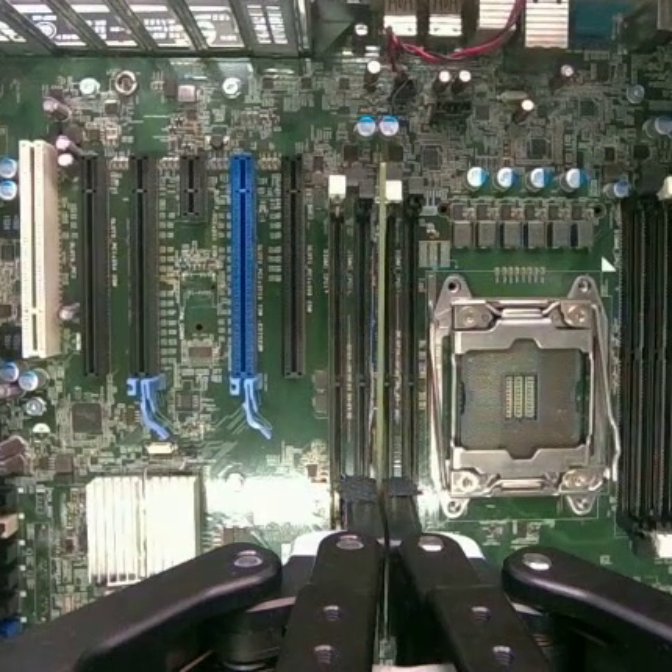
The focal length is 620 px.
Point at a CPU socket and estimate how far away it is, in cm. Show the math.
Position in the image: (521, 413)
Endpoints: (523, 299), (523, 494)
Apparent size = 494 - 299 = 195 px
Actual size ≈ 8.3 cm
Depth = focal length * actual size / apparent size = 620 * 8.3 / 195 = 26.4 cm
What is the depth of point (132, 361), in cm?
25.5
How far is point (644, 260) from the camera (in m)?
0.262
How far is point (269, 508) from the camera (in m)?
0.261
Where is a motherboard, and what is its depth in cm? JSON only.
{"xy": [275, 285], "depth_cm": 25.8}
